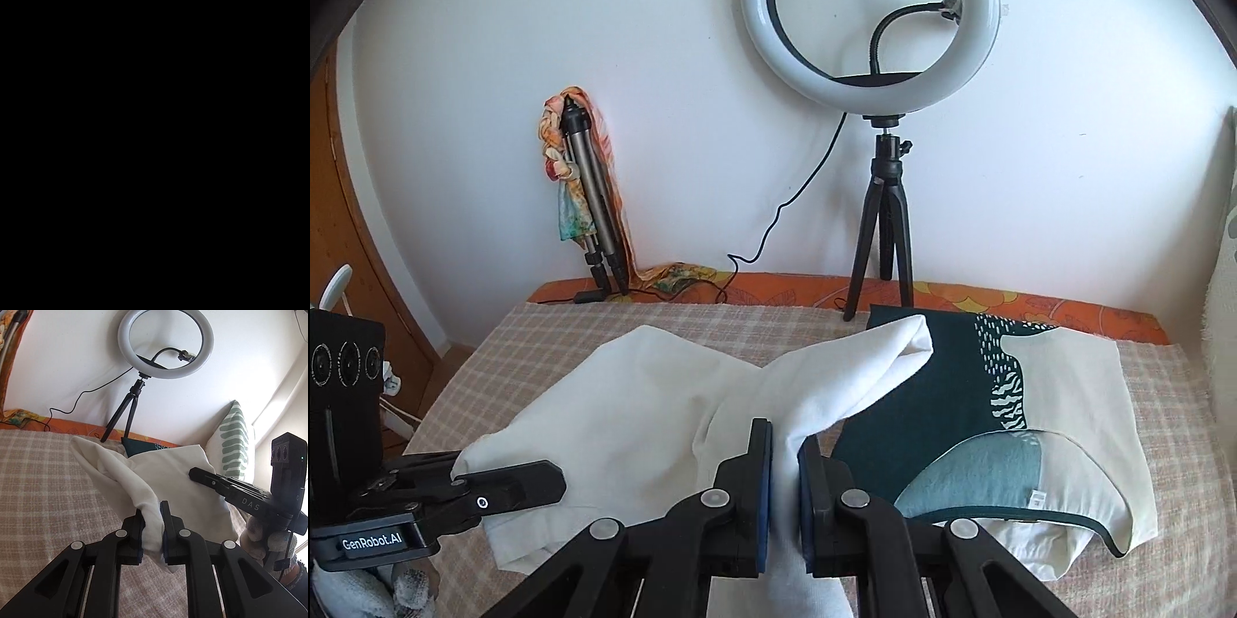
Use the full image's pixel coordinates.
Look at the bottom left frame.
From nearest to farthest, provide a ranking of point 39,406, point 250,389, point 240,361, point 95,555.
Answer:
point 95,555
point 39,406
point 240,361
point 250,389

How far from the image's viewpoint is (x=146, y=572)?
198 millimetres

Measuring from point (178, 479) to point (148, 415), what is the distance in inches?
15.86

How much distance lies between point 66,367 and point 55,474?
277 mm

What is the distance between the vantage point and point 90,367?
303 millimetres

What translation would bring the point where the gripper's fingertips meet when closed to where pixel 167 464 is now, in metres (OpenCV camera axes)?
(0.020, -0.037, 0.073)

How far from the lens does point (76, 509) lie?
219 millimetres

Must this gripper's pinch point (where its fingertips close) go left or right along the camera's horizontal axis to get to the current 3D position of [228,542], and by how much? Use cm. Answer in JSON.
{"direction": "right", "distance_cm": 4.3}

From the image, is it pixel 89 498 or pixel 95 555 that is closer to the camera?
pixel 95 555

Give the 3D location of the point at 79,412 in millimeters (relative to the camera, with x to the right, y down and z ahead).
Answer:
(-231, -161, 392)

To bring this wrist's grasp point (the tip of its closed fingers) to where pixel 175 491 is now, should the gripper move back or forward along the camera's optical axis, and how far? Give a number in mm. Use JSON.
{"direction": "forward", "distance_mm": 53}

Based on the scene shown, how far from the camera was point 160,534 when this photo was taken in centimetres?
7.9

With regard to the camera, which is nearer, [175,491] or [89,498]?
[175,491]

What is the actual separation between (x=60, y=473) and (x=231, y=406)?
2.905ft

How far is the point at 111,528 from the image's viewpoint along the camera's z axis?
0.23 meters

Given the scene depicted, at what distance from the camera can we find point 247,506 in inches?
4.68

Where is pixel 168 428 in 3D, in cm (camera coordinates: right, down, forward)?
(6.7, -16.0, 64.9)

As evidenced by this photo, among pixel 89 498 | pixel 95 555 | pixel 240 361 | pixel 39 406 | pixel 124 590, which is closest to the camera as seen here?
pixel 95 555

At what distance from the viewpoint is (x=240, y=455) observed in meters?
0.68

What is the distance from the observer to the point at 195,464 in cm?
21.2

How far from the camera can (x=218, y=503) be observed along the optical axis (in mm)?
191

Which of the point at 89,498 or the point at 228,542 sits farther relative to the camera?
the point at 89,498

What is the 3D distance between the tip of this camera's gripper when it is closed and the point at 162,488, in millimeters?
49

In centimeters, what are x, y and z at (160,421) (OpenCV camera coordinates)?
(2.9, -17.7, 59.2)

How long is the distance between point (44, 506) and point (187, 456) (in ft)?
0.82

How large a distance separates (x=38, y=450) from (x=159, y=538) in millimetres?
316

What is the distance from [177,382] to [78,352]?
0.36 meters
